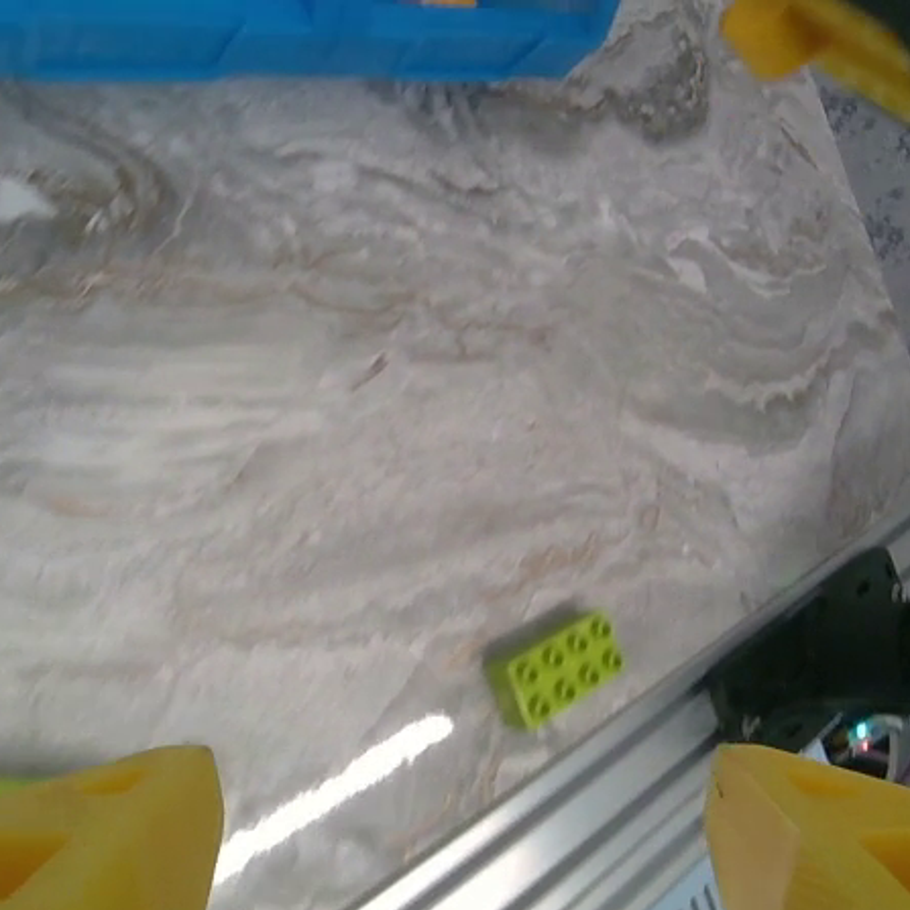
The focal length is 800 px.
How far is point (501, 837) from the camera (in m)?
0.35
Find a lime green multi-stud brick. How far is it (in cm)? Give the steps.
Location: (538, 680)
Edges: (543, 640), (572, 703)
Apparent size = sqrt((572 - 543)^2 + (703 - 640)^2) = 69 px
True size ≈ 3.1 cm
Depth = focal length * true size / apparent size = 800 * 3.1 / 69 = 35.9 cm
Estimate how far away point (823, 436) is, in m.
0.54
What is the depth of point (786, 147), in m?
0.57
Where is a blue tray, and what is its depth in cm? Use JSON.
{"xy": [23, 39], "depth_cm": 25.3}
